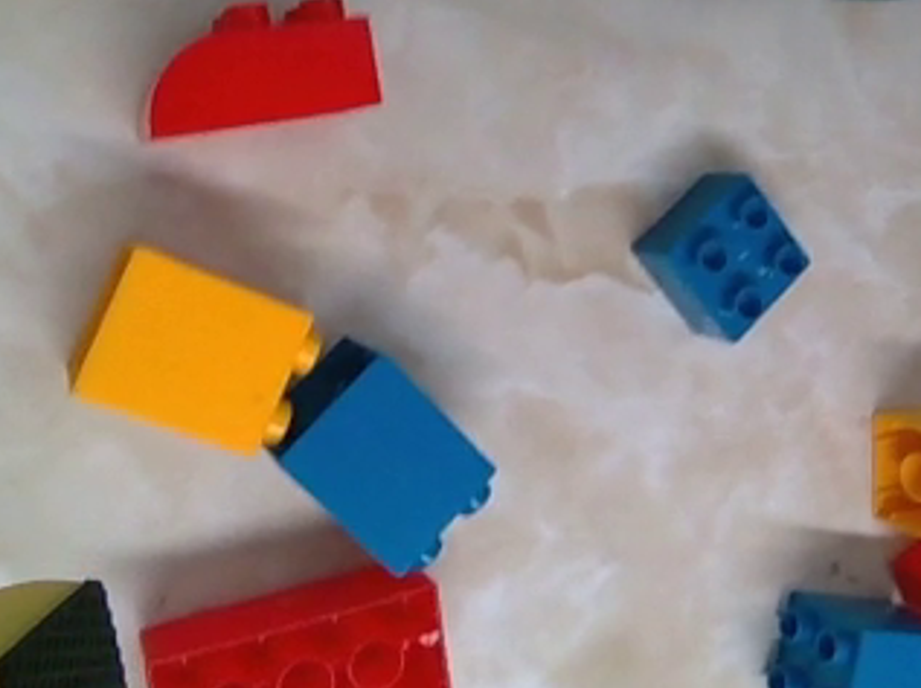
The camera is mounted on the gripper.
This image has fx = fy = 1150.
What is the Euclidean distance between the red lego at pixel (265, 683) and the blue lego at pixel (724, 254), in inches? 5.7 in.
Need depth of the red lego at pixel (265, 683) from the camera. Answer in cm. 24.3 cm.
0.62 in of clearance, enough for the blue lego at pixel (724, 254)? No.
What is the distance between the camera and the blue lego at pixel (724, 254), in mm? 284 mm.
